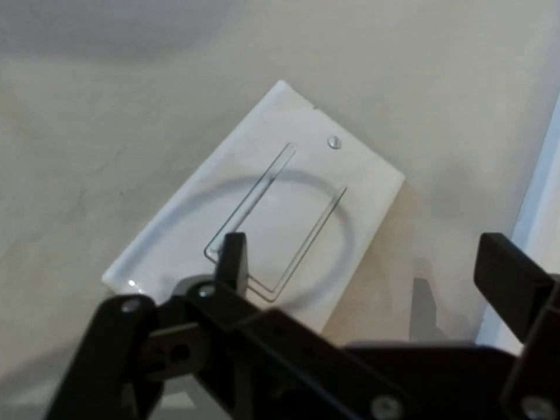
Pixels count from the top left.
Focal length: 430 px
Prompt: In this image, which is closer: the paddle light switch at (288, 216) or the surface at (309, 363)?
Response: The surface at (309, 363).

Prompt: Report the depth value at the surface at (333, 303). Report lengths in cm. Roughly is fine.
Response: Around 18 centimetres.

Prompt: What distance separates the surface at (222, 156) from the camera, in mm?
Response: Around 186 millimetres.

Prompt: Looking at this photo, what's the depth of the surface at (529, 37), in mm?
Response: Around 308 millimetres.

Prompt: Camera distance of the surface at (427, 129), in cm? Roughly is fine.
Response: Around 24 centimetres.

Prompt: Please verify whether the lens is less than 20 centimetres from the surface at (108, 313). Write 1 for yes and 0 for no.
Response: 1

